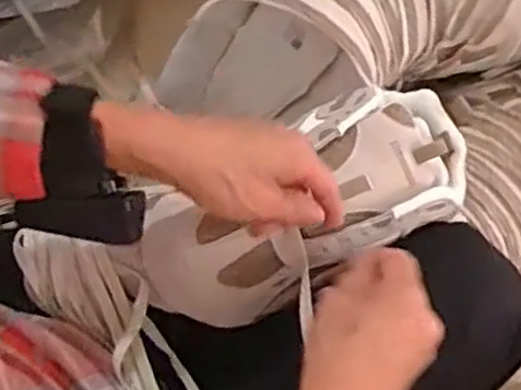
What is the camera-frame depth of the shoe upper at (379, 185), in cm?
52.4
